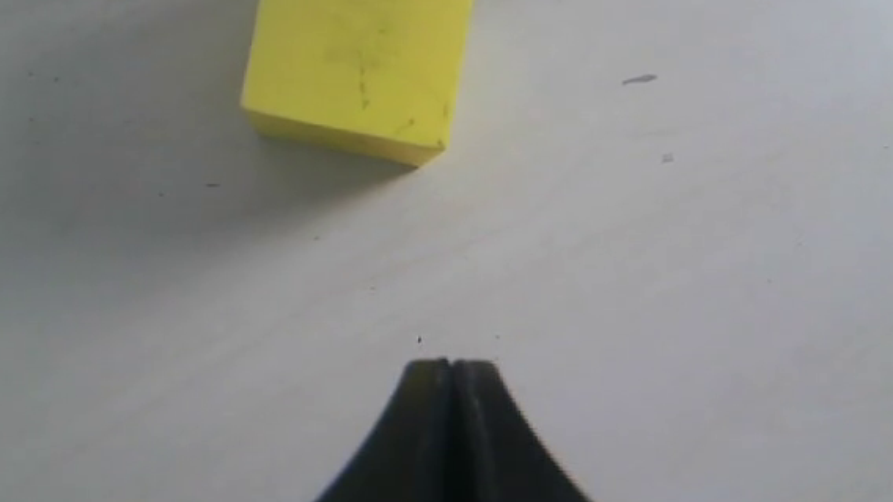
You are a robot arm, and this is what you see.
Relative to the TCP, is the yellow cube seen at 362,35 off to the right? no
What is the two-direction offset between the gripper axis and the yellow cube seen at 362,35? 2.7 cm left, then 4.1 cm up
